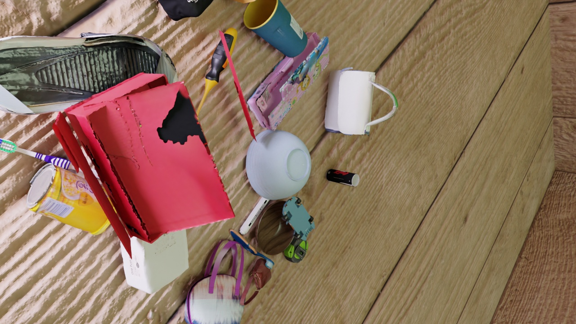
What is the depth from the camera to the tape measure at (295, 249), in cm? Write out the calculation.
Opposite edges: (304, 240), (289, 261)
True size parallel to the image plane ~ 6.0 cm
Size in the image = sqrt((304 - 289)**2 + (261 - 240)**2) = 26 px
Focal length ~ 410 px
Depth = focal length * true size / size in the image = 410 * 6.0 / 26 = 94.6 cm
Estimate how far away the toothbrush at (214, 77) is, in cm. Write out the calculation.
Opposite edges: (229, 27), (199, 114)
True size parallel to the image plane ~ 16.2 cm
Size in the image = sqrt((229 - 199)**2 + (114 - 27)**2) = 92 px
Depth = focal length * true size / size in the image = 410 * 16.2 / 92 = 72.2 cm
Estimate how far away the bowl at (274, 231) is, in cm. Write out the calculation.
Opposite edges: (274, 202), (274, 255)
True size parallel to the image plane ~ 11.6 cm
Size in the image = 255 - 202 = 53 px
Depth = focal length * true size / size in the image = 410 * 11.6 / 53 = 89.7 cm
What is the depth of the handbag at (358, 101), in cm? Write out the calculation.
Opposite edges: (326, 103), (398, 103)
True size parallel to the image plane ~ 16.2 cm
Size in the image = 398 - 326 = 72 px
Depth = focal length * true size / size in the image = 410 * 16.2 / 72 = 92.2 cm
